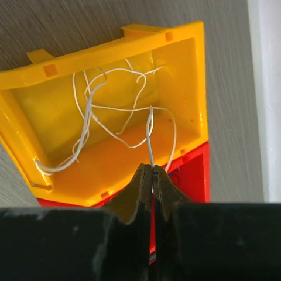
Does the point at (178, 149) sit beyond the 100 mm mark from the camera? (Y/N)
Y

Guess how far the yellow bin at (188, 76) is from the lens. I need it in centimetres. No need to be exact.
21 cm

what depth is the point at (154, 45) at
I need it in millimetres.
170 mm

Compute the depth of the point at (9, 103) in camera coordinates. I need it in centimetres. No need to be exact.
18 cm

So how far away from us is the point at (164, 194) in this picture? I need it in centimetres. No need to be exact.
9 cm

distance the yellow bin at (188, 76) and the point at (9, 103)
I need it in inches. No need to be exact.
6 in

